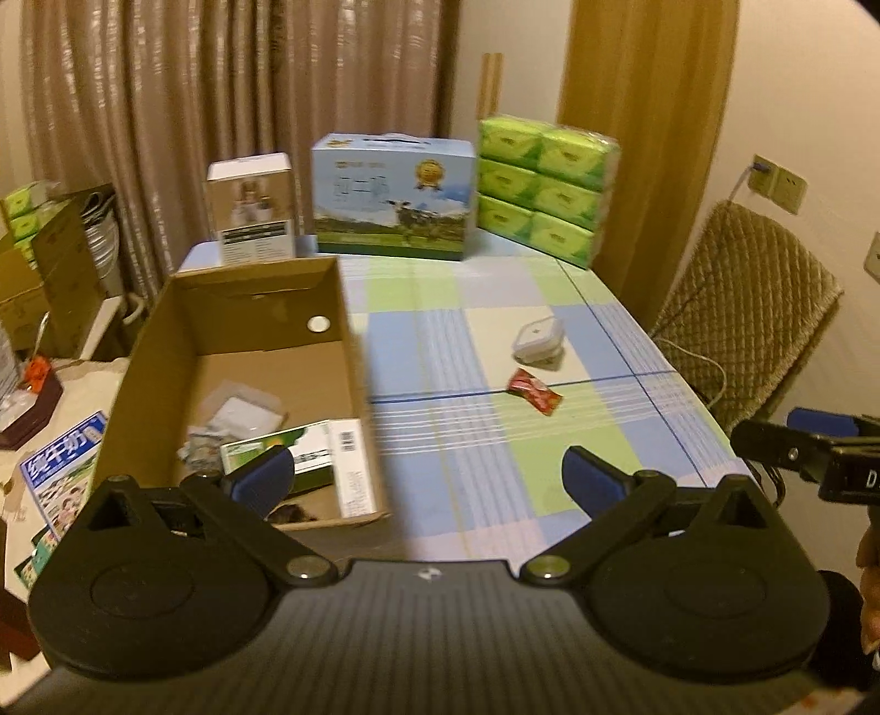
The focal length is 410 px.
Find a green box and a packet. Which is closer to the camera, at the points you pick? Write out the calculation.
Green box: pixel (308, 449), depth: about 37.1 cm
Packet: pixel (535, 389), depth: about 49.4 cm
Depths: 37.1 < 49.4
Closer to the camera: green box
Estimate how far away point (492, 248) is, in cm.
80.4
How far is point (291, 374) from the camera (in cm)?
49.4
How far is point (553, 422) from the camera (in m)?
0.468
